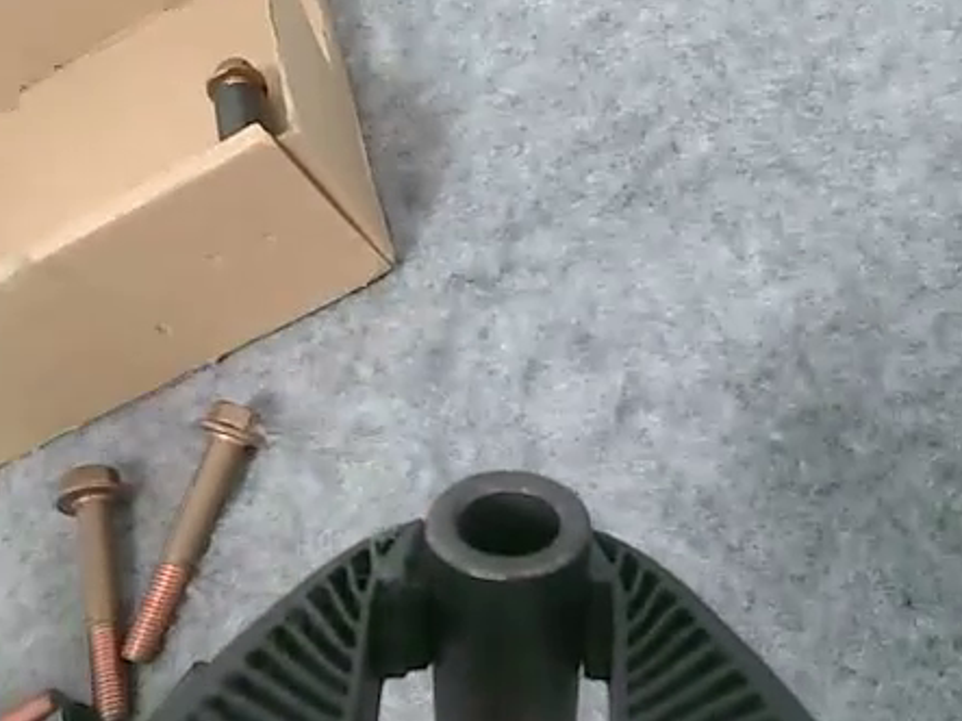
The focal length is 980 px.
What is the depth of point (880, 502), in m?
0.23
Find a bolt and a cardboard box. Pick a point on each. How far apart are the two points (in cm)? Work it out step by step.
Bolt: at (229, 424), depth ≈ 28.1 cm
Cardboard box: at (59, 239), depth ≈ 25.3 cm
Difference across the image ≈ 5.9 cm
Depth difference = 28.1 - 25.3 = 2.8 cm
Straight-line distance = √(difference across the image² + depth difference²) = √(5.9² + 2.8²) = 6.5 cm
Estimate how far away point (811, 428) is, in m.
0.24
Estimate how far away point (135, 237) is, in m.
0.26
